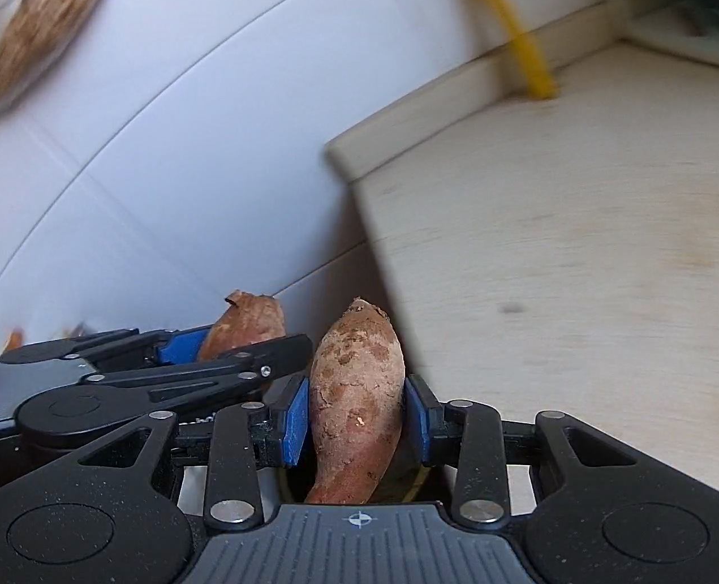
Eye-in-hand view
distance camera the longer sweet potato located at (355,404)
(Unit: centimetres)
That's 12 centimetres.
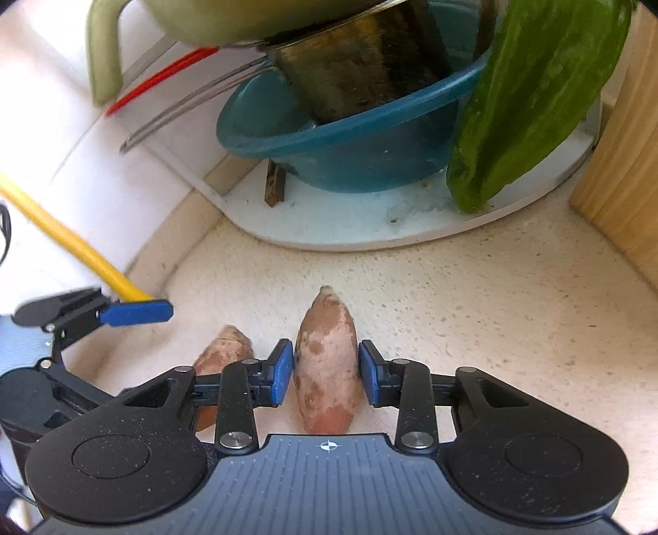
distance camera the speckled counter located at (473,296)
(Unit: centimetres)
That's 18 centimetres.
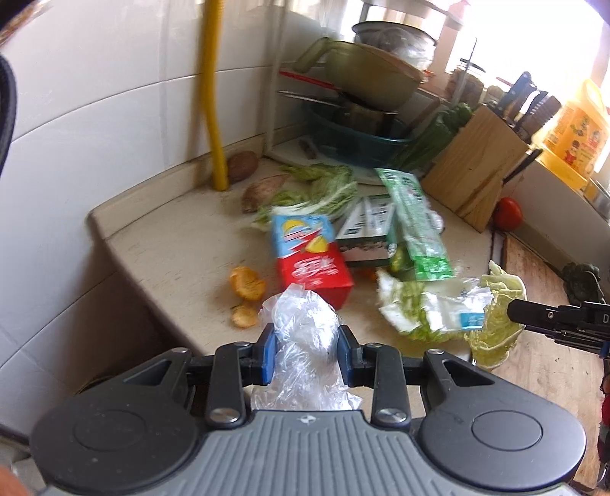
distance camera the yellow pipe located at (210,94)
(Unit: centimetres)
That's 31 centimetres.
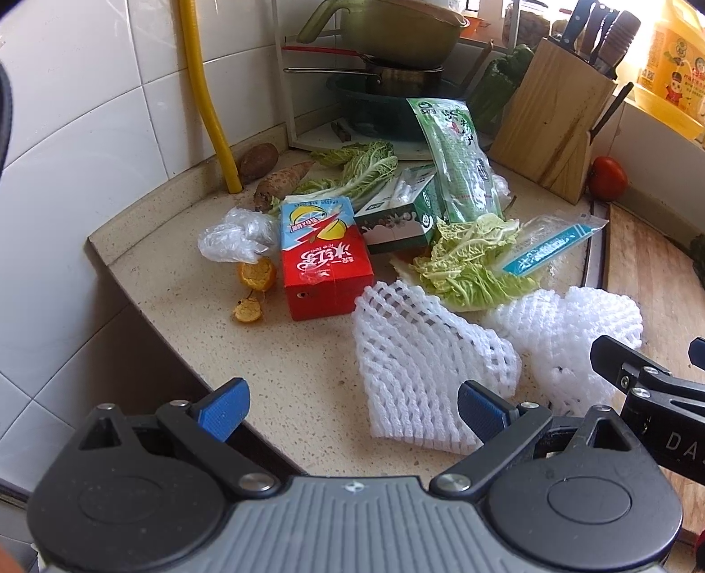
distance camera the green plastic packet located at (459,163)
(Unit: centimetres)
That's 29 centimetres.
